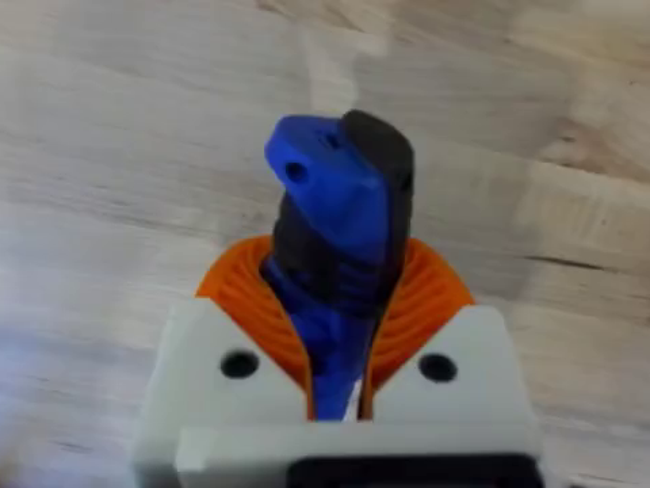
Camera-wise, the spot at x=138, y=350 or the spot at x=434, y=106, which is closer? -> In this photo, of the spot at x=138, y=350 and the spot at x=434, y=106, the one closer to the camera is the spot at x=434, y=106.
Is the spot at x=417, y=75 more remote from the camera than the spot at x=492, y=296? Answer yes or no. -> no
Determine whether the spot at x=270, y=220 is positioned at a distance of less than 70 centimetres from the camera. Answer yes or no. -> yes
